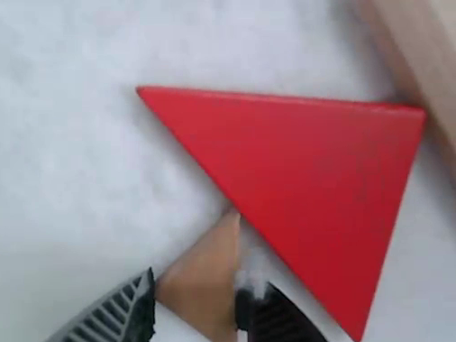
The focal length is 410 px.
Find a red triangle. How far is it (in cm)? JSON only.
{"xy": [314, 170], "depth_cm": 10.1}
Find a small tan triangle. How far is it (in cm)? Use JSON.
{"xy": [196, 287], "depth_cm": 11.2}
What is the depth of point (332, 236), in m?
0.107
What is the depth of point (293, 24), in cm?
9.6
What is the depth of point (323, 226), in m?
0.106
